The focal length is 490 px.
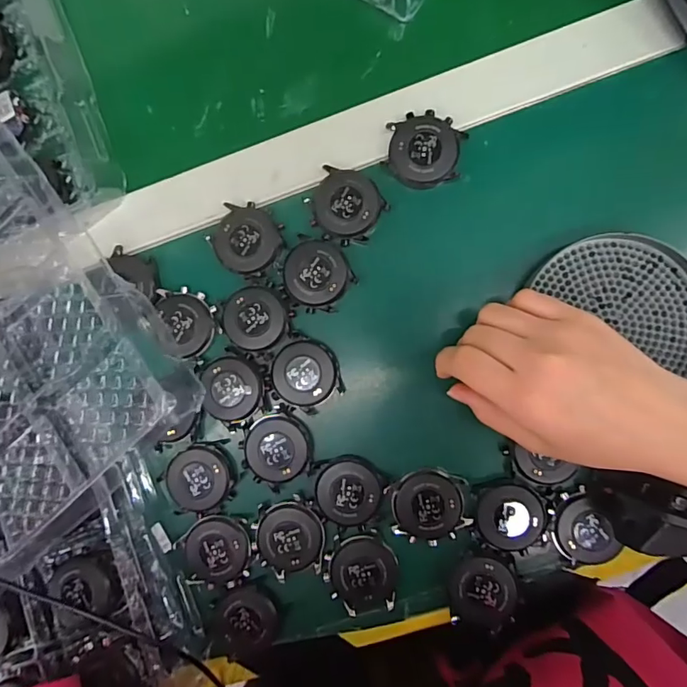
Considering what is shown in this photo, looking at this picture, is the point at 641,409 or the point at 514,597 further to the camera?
the point at 514,597

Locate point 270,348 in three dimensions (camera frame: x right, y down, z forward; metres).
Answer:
(-0.049, 0.004, 0.325)

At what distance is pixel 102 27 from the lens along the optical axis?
0.345m

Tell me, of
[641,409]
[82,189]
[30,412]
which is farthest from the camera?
[82,189]

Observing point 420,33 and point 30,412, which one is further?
point 420,33

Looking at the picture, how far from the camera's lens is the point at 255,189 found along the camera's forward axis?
1.109 feet

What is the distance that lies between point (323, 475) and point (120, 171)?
9.91 inches

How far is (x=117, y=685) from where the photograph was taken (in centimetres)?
30.1

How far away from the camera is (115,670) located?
300 mm

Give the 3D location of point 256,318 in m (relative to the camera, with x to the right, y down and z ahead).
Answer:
(-0.057, -0.017, 0.323)

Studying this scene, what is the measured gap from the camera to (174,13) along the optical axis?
1.137 ft

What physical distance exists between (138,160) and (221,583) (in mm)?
297

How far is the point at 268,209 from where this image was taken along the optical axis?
33.1 cm

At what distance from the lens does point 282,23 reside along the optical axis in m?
0.341

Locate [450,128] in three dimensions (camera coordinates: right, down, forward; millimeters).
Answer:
(69, -139, 315)

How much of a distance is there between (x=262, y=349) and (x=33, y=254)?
0.153 meters

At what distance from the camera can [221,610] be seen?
0.326 metres

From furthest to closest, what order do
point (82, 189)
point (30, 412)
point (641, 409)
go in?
point (82, 189), point (30, 412), point (641, 409)

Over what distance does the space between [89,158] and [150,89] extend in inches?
2.64

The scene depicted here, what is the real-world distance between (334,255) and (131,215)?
0.146 metres

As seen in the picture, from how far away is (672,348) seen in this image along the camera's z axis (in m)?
0.304

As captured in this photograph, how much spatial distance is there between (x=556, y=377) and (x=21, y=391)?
0.998 ft

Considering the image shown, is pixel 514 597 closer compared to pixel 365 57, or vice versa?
pixel 514 597
